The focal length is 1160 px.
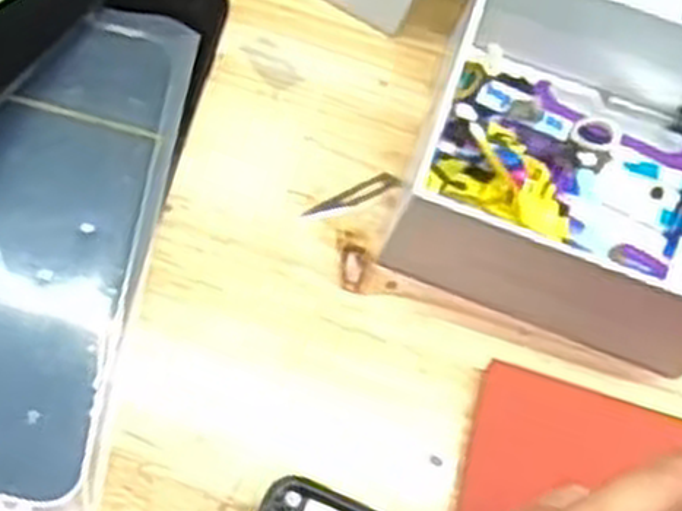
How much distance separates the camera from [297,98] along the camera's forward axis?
409mm

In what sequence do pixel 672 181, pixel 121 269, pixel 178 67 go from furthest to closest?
pixel 672 181, pixel 178 67, pixel 121 269

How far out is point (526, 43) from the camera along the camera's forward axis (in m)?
0.425

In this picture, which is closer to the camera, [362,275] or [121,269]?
[121,269]

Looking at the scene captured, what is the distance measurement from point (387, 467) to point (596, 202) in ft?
0.392

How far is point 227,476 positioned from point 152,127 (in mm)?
113

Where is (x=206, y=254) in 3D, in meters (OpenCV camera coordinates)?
(-0.043, 0.000, 0.372)

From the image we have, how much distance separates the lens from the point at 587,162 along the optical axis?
417 mm

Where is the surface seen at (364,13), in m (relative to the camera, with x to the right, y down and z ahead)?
(0.008, -0.087, 0.422)

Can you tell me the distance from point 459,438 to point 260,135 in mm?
119

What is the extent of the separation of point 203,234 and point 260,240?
0.062ft

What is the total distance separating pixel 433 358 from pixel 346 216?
0.178 ft

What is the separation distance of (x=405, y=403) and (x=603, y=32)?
151 mm

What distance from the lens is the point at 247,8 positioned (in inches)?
16.42

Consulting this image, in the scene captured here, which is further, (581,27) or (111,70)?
(581,27)

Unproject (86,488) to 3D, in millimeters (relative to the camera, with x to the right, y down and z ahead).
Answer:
(-71, 65, 320)

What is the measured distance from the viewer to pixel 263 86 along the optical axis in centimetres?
40.7

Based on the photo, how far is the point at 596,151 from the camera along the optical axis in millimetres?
419

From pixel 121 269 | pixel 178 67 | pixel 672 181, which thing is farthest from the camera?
pixel 672 181

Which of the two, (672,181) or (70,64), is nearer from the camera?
(70,64)

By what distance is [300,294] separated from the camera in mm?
375

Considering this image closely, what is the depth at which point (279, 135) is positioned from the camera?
0.400 m

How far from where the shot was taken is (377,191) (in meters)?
0.399
